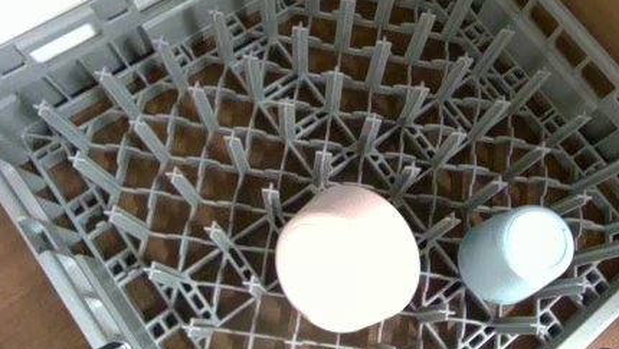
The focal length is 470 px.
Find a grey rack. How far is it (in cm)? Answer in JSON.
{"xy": [281, 69], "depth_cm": 48.7}
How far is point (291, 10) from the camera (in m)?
0.493
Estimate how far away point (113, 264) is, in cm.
42.5
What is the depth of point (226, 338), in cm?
42.3
